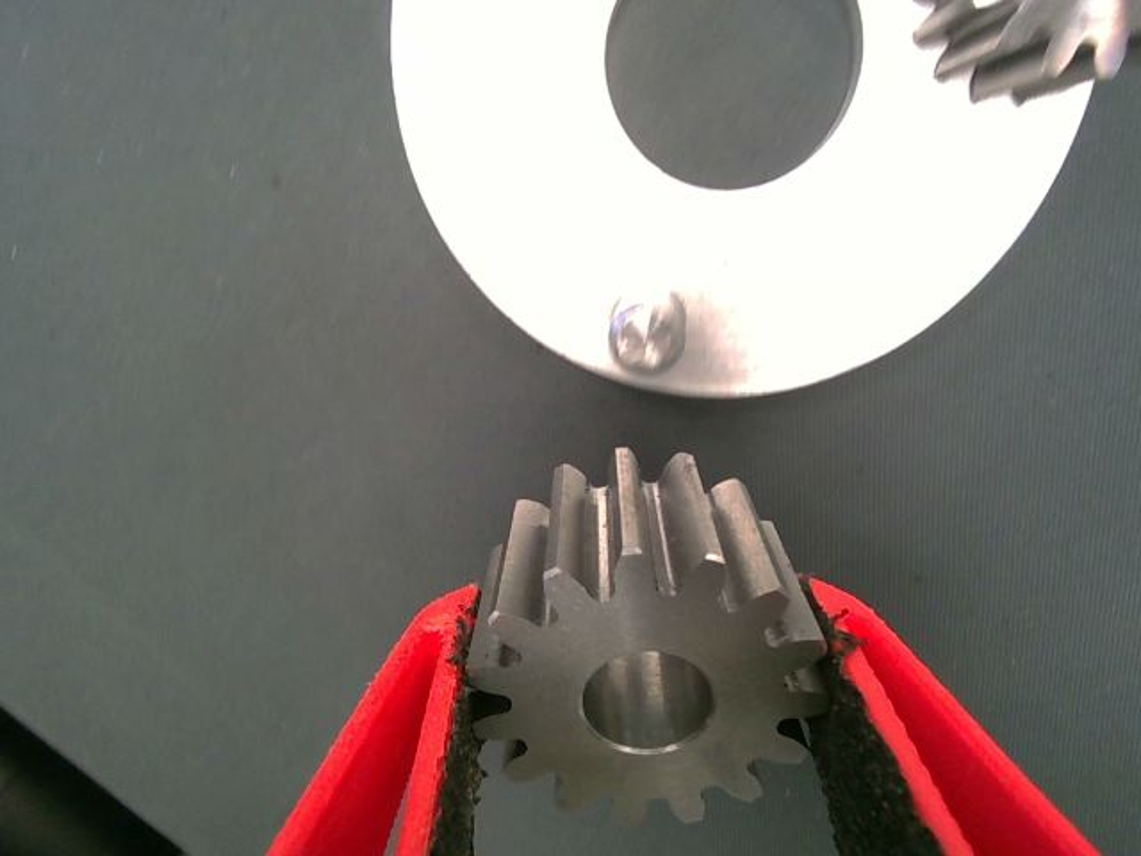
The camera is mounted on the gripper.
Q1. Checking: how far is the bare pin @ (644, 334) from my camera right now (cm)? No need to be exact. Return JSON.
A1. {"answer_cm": 15}

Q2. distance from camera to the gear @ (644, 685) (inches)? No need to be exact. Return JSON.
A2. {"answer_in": 3}

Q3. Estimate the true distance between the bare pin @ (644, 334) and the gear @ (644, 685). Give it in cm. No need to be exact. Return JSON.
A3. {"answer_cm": 8}

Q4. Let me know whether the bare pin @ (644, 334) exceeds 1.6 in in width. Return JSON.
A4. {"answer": false}

